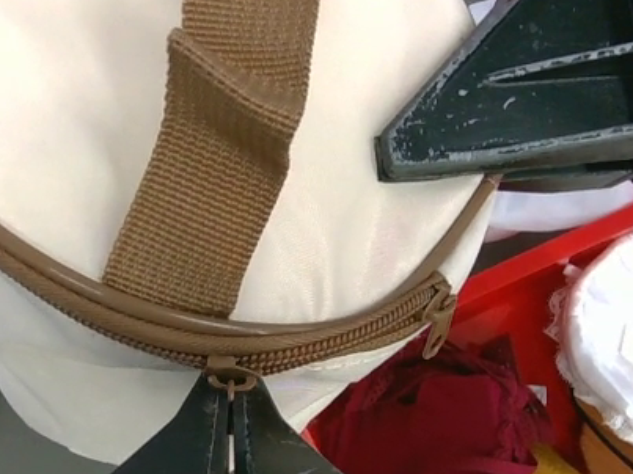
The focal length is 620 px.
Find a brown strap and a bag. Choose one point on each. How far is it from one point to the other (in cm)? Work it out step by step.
Brown strap: pixel (239, 52), depth: about 11.4 cm
Bag: pixel (128, 118), depth: about 13.1 cm
Offset in the image plane: about 2.5 cm
Depth offset = 13.1 - 11.4 = 1.7 cm
Straight-line distance = sqrt(offset in the image plane^2 + depth offset^2) = sqrt(2.5^2 + 1.7^2) = 3.0 cm
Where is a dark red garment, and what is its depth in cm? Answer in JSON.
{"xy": [442, 429], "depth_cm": 34.8}
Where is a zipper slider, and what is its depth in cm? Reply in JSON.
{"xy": [442, 309], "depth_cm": 14.9}
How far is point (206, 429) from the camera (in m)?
0.103
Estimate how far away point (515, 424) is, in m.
0.328
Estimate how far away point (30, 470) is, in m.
0.391
